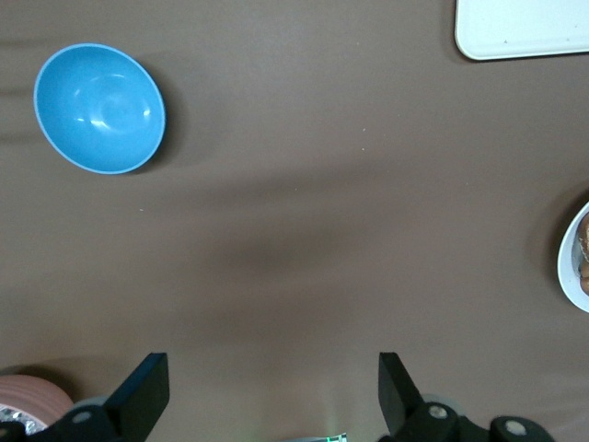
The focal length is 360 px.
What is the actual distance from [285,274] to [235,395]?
0.229 metres

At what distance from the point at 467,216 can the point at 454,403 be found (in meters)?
0.336

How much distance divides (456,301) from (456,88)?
308 millimetres

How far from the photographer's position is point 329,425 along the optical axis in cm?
60.4

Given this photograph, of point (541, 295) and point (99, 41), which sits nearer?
point (99, 41)

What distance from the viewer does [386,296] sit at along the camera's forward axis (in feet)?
1.749

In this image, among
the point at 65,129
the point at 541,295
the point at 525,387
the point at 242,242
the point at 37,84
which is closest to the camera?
the point at 37,84

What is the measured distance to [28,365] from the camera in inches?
21.04

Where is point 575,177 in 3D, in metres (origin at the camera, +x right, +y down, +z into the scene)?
(0.388, -0.067, 0.493)

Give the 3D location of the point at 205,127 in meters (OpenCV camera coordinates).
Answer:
(-0.115, -0.122, 0.444)

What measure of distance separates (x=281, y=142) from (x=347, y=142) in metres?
0.085

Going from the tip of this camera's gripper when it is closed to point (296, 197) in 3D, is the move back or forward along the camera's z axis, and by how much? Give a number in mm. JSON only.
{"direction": "forward", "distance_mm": 314}

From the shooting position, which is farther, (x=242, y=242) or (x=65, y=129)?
(x=242, y=242)

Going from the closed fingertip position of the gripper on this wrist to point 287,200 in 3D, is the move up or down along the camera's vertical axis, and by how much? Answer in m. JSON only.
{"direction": "up", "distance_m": 0.095}

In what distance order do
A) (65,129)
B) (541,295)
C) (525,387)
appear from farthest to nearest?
(525,387), (541,295), (65,129)

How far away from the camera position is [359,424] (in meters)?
0.607

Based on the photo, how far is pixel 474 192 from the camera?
0.491 meters

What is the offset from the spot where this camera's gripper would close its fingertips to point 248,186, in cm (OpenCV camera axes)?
(-5.3, -11.3, 30.6)

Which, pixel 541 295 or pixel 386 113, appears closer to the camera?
pixel 386 113

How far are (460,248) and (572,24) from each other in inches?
12.04

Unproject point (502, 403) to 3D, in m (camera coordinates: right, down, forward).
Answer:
(0.357, 0.310, 0.613)

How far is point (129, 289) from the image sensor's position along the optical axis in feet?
1.659

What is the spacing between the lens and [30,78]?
41.6 centimetres

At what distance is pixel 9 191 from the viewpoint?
454 millimetres

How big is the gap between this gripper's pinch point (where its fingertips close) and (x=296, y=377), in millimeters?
443

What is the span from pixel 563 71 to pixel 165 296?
2.003ft

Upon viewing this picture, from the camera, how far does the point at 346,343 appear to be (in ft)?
1.819
